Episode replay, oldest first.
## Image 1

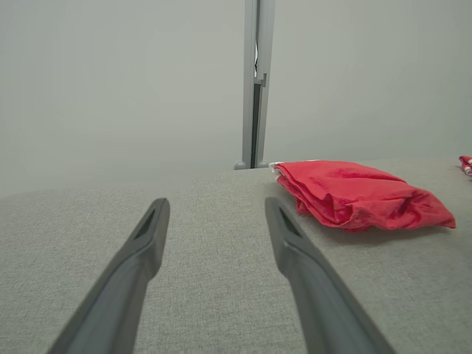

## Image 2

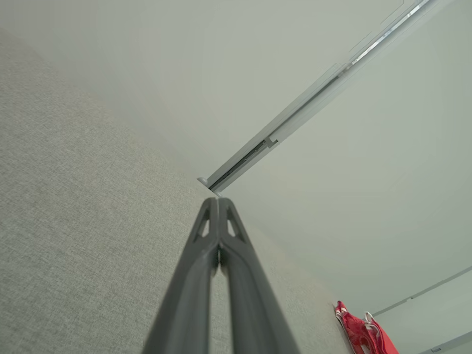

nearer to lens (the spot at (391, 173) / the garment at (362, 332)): the garment at (362, 332)
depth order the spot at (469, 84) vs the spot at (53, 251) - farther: the spot at (469, 84)
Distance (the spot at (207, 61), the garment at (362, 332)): 74.4 centimeters
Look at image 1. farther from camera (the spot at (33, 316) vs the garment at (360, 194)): the garment at (360, 194)
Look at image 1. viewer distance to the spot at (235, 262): 23.8 centimeters
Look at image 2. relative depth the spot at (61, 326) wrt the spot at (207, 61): -51.9 centimeters
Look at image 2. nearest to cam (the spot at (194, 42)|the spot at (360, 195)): the spot at (194, 42)
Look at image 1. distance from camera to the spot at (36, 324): 17.9 centimeters
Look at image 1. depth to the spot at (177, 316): 18.9 centimeters
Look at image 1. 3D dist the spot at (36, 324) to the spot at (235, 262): 17.8 centimeters
